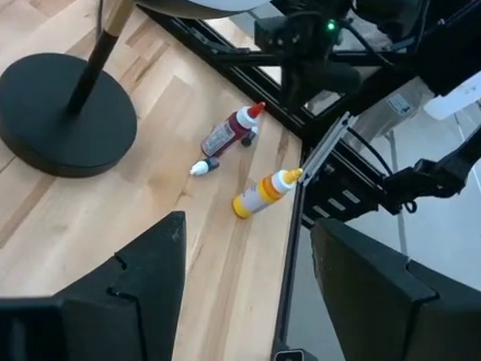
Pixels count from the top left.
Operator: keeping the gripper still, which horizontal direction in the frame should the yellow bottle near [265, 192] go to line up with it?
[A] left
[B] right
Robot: A
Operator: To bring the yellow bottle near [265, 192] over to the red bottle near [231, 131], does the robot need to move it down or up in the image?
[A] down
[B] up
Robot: B
